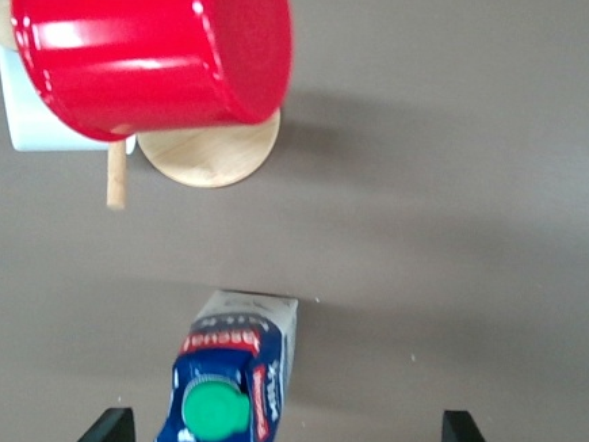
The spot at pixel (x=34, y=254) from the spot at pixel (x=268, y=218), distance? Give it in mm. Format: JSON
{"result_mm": 215}
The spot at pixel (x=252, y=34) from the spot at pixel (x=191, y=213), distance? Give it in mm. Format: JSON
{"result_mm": 309}
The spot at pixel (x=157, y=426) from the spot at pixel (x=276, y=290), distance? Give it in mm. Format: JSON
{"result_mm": 174}
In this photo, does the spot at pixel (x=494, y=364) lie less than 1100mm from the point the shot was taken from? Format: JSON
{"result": true}
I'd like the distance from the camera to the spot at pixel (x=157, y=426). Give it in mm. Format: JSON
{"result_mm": 492}
